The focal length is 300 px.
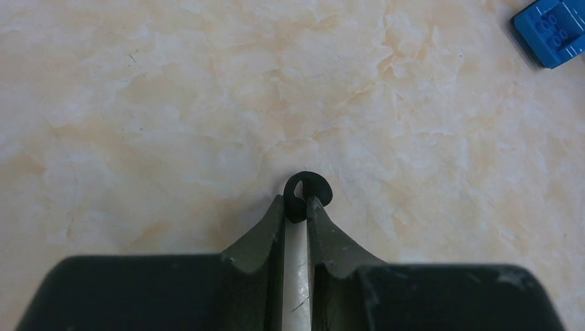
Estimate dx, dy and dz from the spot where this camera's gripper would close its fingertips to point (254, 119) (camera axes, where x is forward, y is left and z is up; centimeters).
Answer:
(1.2, 2.3, 4.4)

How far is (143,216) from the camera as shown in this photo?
0.432 feet

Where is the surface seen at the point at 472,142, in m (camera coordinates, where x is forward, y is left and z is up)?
(0.213, -0.126, 0.017)

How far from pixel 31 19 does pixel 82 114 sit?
0.051 metres

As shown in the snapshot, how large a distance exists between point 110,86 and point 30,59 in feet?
0.110

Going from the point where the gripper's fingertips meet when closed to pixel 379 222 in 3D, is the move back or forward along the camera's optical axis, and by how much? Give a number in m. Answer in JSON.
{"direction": "forward", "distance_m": 0.022}

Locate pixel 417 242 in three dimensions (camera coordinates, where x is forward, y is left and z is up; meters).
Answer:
(0.176, -0.071, -0.046)

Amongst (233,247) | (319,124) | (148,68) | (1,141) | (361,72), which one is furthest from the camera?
(361,72)

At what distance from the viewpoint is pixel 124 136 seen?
137 mm

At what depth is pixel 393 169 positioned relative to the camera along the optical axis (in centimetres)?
18.3

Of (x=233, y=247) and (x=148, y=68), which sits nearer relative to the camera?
(x=233, y=247)

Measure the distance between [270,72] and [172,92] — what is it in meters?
0.055

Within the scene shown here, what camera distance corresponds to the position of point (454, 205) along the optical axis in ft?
0.633

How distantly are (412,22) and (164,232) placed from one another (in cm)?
22.1

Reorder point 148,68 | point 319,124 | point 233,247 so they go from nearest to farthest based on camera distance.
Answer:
point 233,247 → point 148,68 → point 319,124

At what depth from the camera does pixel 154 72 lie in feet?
0.490

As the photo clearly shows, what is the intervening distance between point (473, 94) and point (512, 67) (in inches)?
2.53

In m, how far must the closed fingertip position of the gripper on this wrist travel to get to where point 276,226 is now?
0.046

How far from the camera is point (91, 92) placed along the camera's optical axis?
0.137m

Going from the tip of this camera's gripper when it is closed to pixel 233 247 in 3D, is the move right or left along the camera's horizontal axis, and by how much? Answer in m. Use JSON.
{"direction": "left", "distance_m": 0.018}

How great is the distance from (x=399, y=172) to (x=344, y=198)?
0.142 feet

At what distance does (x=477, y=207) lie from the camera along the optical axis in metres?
0.199

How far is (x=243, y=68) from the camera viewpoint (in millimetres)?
166

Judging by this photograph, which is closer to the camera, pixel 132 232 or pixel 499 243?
pixel 132 232

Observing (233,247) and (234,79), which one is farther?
(234,79)

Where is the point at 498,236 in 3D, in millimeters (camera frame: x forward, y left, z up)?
(199, -136, -48)

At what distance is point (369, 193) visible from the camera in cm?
17.4
